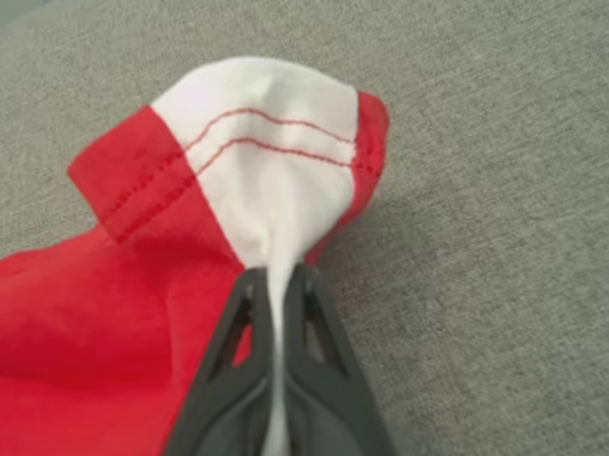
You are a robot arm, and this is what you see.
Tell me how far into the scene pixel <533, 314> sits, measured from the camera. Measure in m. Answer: 0.14 meters
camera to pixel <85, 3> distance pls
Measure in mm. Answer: 297 millimeters
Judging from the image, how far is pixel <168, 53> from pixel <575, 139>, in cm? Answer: 15 centimeters
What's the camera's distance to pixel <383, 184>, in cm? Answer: 17 centimeters
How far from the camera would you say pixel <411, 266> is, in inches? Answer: 6 inches
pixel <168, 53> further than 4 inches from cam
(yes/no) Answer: yes
